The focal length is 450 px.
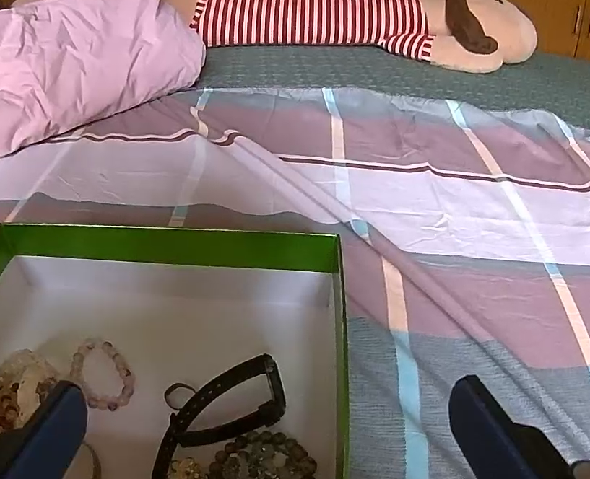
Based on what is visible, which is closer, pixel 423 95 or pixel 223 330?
pixel 223 330

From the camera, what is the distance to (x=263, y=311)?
0.336 m

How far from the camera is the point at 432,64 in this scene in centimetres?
86.7

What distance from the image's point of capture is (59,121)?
1.811ft

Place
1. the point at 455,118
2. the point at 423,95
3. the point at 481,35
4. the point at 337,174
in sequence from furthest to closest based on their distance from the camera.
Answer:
the point at 481,35 > the point at 423,95 > the point at 455,118 > the point at 337,174

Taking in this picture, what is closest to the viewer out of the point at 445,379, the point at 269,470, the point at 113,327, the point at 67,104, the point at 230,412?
the point at 269,470

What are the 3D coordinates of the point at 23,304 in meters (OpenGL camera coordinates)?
(-0.231, -0.054, -0.327)

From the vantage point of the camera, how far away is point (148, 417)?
264 millimetres

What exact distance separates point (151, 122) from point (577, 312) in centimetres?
57.7

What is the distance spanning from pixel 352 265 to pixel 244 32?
2.380 ft

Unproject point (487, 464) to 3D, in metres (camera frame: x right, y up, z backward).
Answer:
(0.043, -0.049, -0.083)

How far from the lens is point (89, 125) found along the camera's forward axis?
602 mm

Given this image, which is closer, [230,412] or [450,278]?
[230,412]

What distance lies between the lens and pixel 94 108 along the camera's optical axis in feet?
1.913

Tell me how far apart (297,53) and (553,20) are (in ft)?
2.882

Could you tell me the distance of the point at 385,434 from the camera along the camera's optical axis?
0.262 metres

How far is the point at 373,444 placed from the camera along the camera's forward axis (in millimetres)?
256

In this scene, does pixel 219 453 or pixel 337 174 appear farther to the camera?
pixel 337 174

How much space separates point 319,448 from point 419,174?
13.82 inches

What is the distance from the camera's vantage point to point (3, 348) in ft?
0.956

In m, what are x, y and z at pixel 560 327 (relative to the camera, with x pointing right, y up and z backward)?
(0.230, -0.073, -0.329)

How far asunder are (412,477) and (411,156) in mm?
396

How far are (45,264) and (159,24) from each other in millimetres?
479
